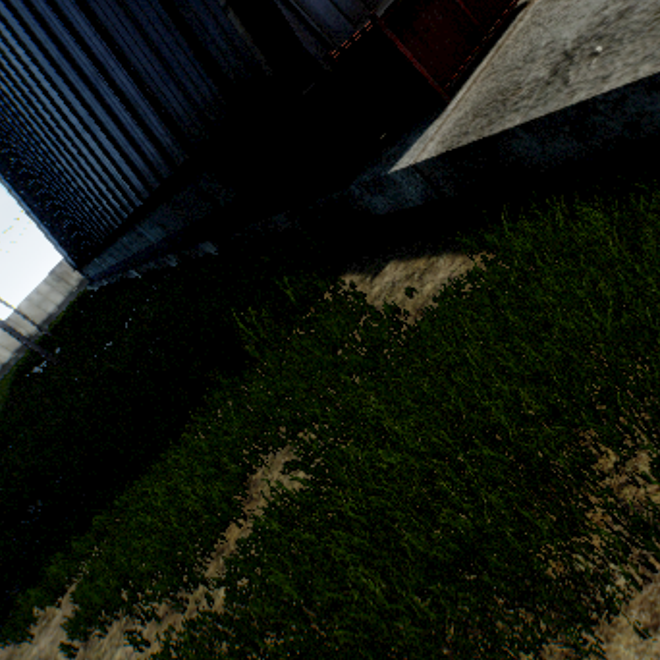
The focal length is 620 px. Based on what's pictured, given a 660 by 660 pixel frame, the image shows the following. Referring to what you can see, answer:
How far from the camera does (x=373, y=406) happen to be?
4.40m

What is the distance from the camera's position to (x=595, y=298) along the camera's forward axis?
3.46 metres

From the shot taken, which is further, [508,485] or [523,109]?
[523,109]

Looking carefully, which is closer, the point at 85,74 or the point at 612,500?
the point at 612,500

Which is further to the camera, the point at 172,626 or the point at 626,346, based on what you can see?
the point at 172,626

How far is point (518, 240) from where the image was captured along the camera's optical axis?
433 cm

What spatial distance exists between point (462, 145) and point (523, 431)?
2.91 metres

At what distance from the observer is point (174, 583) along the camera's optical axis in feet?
18.1

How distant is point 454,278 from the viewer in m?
5.14

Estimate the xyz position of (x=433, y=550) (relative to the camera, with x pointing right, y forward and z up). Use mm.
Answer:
(532, 3203, -1092)

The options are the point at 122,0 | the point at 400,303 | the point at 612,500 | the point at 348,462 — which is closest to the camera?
the point at 612,500

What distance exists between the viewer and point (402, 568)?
133 inches

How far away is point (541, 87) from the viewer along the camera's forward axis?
474 centimetres

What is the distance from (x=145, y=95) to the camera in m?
10.5

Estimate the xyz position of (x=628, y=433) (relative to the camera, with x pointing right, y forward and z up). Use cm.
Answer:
(140, 286, -47)

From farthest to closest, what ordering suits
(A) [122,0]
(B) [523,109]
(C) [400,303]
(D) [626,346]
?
(A) [122,0], (C) [400,303], (B) [523,109], (D) [626,346]

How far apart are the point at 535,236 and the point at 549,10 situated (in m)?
3.22

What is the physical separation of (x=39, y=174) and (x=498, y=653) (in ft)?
98.6

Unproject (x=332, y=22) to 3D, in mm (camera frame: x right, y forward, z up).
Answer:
(52, 7567, 3963)

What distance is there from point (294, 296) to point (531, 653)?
5301 millimetres

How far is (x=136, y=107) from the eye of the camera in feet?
38.1

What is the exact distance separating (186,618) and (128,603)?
4.84 ft

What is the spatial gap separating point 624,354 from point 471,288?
1855mm
